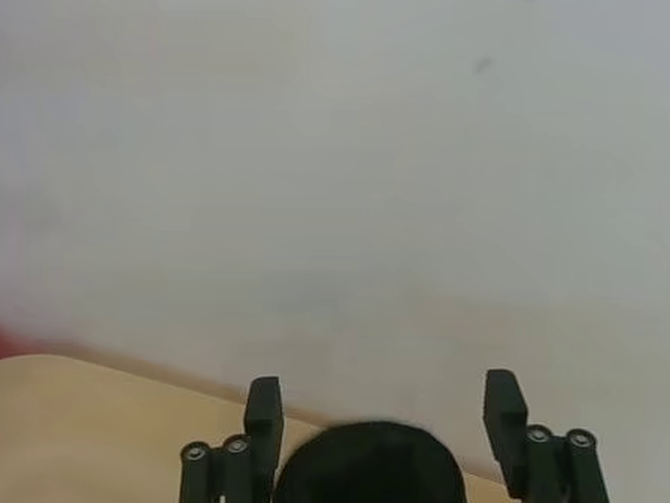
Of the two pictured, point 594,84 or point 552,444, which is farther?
point 594,84

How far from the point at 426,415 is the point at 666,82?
0.191m

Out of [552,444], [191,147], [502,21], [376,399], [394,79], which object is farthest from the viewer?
[376,399]

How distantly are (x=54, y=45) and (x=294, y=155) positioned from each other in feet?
0.331

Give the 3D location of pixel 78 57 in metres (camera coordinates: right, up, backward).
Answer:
(-0.097, 0.074, -0.227)

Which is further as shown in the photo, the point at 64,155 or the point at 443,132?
the point at 64,155

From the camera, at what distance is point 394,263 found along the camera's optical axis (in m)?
0.238

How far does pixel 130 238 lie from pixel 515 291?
0.179m

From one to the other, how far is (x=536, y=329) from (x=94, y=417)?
0.790 feet

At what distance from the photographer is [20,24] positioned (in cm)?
22.7

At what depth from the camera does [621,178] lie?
0.599ft

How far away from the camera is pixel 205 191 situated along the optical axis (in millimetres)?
249

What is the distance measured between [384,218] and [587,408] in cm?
12.4

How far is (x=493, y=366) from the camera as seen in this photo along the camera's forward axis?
0.253 meters

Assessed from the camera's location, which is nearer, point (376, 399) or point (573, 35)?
point (573, 35)

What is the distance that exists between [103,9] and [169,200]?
80 mm

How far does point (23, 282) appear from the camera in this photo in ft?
1.098

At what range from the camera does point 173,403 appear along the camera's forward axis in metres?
0.309

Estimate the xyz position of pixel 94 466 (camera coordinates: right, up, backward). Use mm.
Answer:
(-138, -124, -340)

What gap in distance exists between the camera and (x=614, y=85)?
166mm

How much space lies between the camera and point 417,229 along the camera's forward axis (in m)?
0.223

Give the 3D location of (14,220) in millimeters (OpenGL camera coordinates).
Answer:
(-165, 16, -308)

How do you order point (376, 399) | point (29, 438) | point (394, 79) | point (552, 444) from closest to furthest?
point (552, 444), point (394, 79), point (376, 399), point (29, 438)
